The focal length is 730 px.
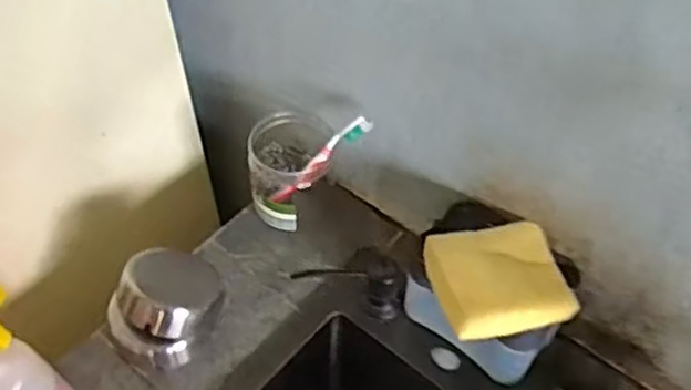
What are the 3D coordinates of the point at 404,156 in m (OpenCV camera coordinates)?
(0.059, -0.038, 0.733)

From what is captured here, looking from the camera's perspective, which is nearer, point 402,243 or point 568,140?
point 568,140

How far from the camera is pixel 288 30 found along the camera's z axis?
73.8 centimetres

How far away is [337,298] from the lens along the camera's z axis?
72.6 cm

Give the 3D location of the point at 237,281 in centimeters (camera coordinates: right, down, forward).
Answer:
(-11.2, 9.0, 76.0)

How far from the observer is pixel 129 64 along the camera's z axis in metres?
0.745

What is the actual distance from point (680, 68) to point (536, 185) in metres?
0.188

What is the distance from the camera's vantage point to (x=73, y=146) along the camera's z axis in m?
0.753

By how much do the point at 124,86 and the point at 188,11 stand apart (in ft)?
0.413

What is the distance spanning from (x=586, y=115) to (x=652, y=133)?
5.4 cm

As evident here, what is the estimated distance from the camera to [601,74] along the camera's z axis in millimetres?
516

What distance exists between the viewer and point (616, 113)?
1.736 feet

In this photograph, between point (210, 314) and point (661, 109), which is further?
point (210, 314)

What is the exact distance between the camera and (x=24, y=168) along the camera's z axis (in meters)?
0.723

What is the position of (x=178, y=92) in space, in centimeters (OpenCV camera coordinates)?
(-18.5, -11.4, 81.4)

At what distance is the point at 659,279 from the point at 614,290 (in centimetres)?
4.8

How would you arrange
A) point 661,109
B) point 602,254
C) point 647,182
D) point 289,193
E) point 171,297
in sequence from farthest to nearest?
point 289,193, point 171,297, point 602,254, point 647,182, point 661,109

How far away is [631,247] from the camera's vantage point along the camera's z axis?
59.3 cm

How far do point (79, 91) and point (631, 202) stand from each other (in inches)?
20.41

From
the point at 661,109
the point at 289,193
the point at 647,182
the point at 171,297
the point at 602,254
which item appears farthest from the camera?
the point at 289,193

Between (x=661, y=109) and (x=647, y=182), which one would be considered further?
(x=647, y=182)

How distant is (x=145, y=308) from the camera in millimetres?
677

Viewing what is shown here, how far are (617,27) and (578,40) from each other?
3.3cm
